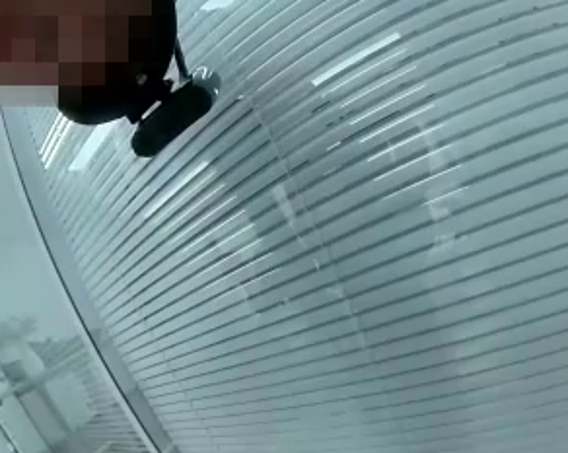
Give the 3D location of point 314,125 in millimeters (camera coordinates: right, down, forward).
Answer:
(31, -106, 315)

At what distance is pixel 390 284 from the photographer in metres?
0.302

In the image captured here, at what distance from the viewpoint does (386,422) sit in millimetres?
316

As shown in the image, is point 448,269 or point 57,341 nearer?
point 448,269

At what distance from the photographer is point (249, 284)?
0.368 m

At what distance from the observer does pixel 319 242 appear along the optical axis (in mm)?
326

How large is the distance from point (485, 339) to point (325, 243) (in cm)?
20.5

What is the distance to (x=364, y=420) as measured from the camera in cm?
32.6

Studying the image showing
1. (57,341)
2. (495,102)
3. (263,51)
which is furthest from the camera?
(57,341)

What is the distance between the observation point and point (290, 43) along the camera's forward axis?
31.3cm

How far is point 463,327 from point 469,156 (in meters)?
0.174

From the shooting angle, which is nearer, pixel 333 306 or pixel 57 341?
pixel 333 306

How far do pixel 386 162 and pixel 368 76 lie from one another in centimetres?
8.7

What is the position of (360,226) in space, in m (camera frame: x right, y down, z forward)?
(0.080, -0.002, 0.307)

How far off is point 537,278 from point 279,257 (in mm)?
282

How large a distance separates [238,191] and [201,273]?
0.128 meters

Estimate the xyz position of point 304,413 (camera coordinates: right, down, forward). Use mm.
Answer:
(31, 263, 360)

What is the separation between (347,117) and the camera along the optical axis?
0.983 feet

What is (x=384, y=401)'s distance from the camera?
0.314 metres

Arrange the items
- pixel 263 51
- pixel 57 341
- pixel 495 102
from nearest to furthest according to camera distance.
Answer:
pixel 495 102
pixel 263 51
pixel 57 341

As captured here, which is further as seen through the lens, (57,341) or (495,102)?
(57,341)

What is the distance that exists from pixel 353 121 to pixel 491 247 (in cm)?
18.3

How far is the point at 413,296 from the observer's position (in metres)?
0.293
